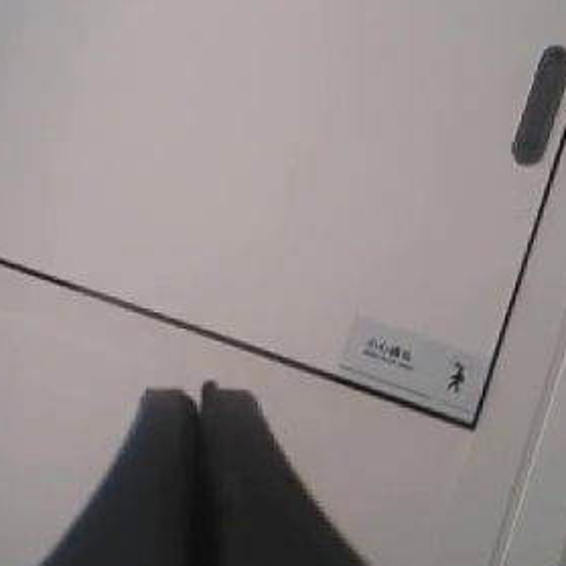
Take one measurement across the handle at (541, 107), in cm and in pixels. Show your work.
Actual size ≈ 12.4 cm
Edges: (523, 166), (560, 48)
Apparent size = √((560 − 523)² + (166 − 48)²) = 124 px
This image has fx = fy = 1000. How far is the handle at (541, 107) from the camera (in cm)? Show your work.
Distance from the camera = focal length × actual size ÷ apparent size = 1000 × 12.4 ÷ 124 = 100.0 cm
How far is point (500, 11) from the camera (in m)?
1.00
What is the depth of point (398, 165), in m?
1.00
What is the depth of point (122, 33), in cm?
103.6
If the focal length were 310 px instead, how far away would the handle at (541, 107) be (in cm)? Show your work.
Distance from the camera = focal length × actual size ÷ apparent size = 310 × 12.4 ÷ 124 = 31.0 cm
